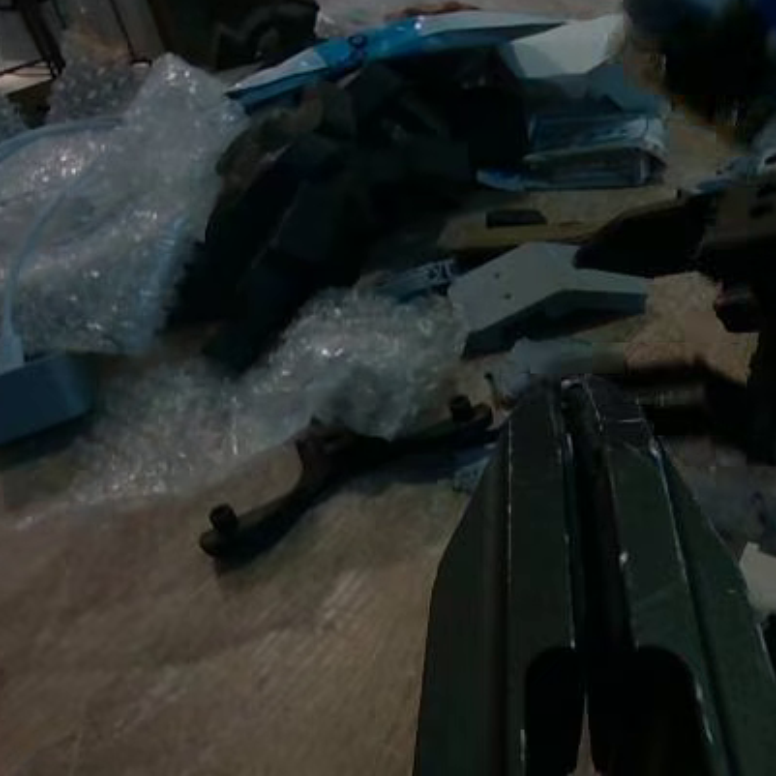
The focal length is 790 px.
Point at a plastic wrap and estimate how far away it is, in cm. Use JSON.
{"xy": [364, 364], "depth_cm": 25.4}
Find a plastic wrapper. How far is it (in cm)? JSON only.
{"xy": [136, 184], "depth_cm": 32.9}
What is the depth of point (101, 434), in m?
0.293
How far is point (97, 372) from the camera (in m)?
0.321
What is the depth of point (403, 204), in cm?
40.1
